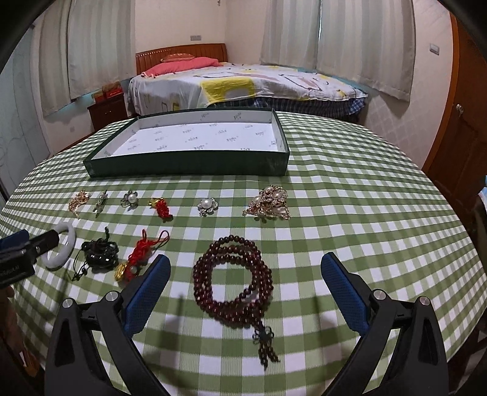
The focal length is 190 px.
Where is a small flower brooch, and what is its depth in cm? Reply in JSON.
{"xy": [208, 206], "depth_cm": 19.3}
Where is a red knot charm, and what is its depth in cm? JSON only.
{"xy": [137, 259], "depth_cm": 13.6}
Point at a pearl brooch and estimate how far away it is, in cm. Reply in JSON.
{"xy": [269, 202], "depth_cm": 19.3}
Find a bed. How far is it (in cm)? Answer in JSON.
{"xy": [243, 82], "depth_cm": 58.5}
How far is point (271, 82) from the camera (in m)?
0.66
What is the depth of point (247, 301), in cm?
12.4
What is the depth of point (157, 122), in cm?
38.1
